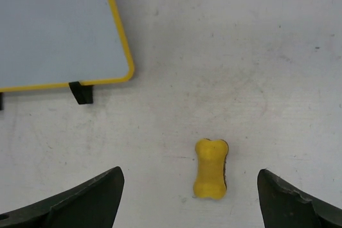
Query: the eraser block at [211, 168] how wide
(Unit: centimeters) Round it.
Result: 3 cm
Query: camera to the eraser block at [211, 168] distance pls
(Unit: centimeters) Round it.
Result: 31 cm
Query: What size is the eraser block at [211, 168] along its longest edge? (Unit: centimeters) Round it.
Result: 7 cm
